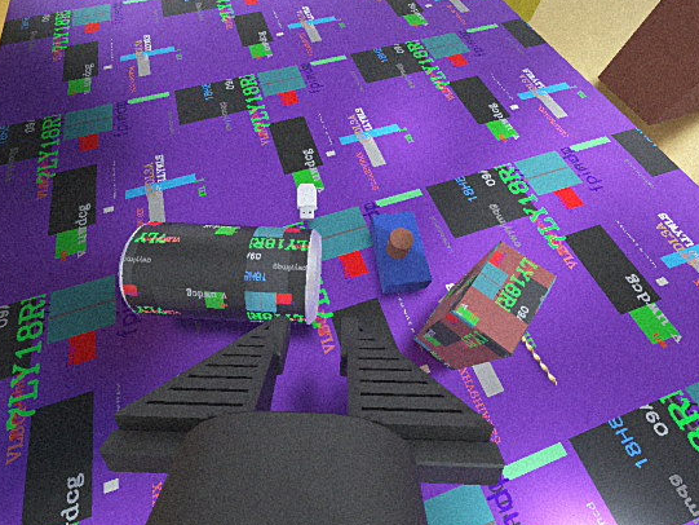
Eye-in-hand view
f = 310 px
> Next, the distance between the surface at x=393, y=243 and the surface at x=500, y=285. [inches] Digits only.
3.1
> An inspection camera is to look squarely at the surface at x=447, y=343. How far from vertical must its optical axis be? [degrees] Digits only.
90
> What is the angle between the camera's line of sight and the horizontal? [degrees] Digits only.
67
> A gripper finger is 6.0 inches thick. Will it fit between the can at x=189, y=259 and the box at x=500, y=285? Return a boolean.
False
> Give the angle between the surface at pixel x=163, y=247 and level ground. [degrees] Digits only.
3
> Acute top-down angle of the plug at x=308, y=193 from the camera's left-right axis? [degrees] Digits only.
86
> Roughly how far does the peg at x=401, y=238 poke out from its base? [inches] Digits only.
0.7
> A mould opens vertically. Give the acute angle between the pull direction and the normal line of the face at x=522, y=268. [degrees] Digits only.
0
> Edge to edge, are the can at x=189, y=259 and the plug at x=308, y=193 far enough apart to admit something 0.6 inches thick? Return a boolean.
True
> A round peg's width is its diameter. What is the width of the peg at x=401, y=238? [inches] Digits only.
0.7
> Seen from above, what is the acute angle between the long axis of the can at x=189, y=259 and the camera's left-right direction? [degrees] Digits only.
2
